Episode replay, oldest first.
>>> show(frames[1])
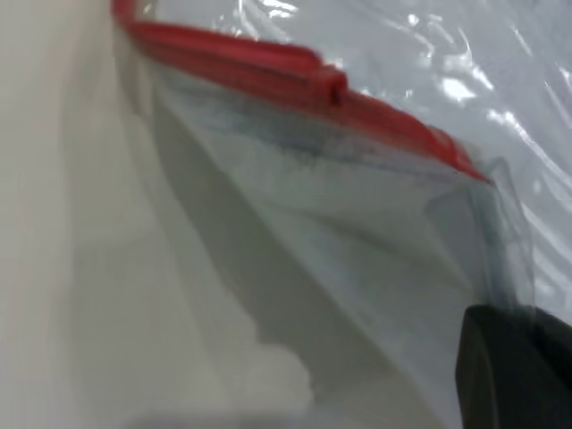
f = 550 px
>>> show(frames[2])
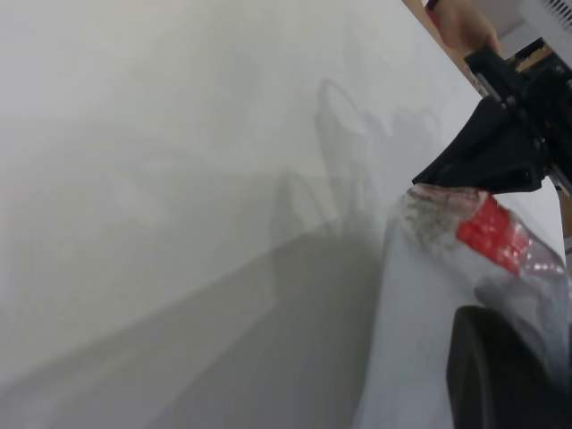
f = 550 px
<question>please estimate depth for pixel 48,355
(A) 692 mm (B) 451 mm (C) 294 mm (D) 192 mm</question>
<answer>D</answer>
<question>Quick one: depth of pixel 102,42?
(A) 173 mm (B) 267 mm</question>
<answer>B</answer>
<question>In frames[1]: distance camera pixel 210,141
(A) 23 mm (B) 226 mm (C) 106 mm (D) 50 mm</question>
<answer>B</answer>
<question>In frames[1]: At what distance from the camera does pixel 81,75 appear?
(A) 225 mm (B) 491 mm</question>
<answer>A</answer>
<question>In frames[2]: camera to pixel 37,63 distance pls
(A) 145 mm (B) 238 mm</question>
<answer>B</answer>
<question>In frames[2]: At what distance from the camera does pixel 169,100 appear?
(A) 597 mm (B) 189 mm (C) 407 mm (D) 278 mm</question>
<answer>D</answer>
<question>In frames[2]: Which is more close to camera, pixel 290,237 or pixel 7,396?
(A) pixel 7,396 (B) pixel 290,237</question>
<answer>A</answer>
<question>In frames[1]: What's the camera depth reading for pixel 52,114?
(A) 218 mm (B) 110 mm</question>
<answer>A</answer>
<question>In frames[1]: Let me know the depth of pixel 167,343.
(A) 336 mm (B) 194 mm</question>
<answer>B</answer>
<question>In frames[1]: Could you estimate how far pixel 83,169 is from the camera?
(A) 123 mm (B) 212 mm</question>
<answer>B</answer>
